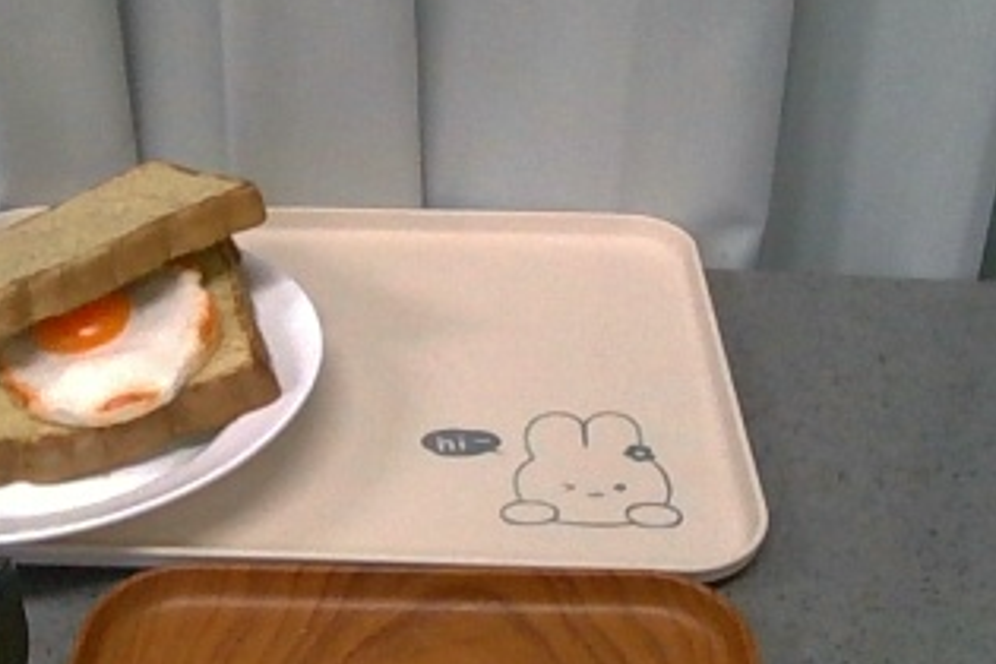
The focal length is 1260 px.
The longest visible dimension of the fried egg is 8.2 centimeters.
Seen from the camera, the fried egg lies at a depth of 49.7 centimeters.
